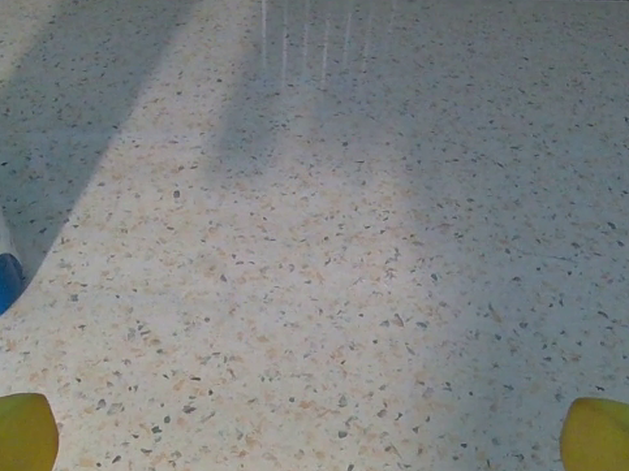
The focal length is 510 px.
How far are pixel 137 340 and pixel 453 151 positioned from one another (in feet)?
0.626

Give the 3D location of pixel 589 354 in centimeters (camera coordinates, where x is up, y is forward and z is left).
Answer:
(-4.6, 19.9, -10.7)

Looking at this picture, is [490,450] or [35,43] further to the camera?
[35,43]

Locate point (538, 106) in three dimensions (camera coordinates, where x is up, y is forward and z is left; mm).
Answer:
(81, 318, -139)

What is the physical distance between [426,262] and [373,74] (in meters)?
0.159

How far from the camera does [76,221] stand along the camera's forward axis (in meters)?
0.229

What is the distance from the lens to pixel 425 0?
1.373 ft

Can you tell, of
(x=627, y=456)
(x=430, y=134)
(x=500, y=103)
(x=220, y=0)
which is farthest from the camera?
(x=220, y=0)

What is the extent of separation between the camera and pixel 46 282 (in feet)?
0.673

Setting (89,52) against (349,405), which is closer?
(349,405)

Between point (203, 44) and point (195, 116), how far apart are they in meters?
0.086

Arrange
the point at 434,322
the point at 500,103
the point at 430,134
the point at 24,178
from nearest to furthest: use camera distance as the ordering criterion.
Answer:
the point at 434,322, the point at 24,178, the point at 430,134, the point at 500,103

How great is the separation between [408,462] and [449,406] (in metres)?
0.026

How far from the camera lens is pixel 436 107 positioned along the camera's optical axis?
311 mm

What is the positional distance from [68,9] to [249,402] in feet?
1.125

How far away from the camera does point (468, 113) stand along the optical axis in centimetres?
30.8

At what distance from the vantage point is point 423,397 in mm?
182

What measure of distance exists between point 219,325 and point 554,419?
0.415 feet

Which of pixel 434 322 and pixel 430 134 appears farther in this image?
pixel 430 134

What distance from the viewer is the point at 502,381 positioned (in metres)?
0.188

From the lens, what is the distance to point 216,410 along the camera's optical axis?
174 mm

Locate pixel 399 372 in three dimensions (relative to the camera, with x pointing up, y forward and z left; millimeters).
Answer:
(-51, 188, -31)

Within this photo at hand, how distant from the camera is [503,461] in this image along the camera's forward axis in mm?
168
